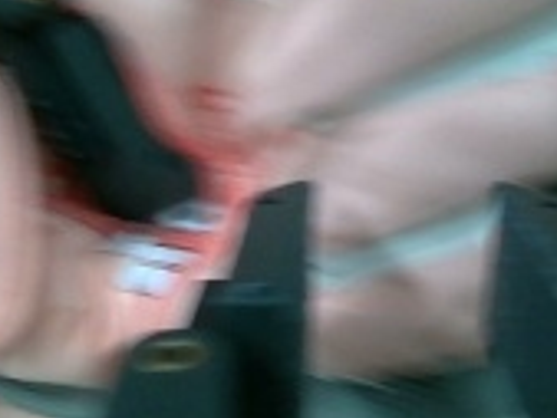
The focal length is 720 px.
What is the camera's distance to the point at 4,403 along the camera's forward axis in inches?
5.87

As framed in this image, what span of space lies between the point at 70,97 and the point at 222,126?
29 millimetres

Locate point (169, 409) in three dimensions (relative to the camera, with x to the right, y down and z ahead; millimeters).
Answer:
(-9, 17, 64)

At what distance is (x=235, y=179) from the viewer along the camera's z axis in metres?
0.15

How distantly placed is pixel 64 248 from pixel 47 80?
3.5cm

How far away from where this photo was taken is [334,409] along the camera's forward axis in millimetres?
125

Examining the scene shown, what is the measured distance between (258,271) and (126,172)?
6.9 centimetres

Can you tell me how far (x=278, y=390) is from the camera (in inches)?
2.97

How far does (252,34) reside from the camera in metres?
0.14

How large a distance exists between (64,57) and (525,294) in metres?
0.09

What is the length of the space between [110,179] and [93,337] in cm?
3.2

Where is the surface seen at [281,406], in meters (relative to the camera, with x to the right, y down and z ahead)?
(0.000, 0.021, 0.076)

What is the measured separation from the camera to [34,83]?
13.9cm

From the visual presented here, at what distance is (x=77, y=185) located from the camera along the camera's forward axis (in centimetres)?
14.9

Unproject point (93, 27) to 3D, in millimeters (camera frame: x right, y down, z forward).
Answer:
(-35, -35, 138)

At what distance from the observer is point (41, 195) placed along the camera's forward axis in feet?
0.48

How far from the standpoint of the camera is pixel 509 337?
0.09 metres

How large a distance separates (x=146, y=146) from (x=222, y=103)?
0.056 ft
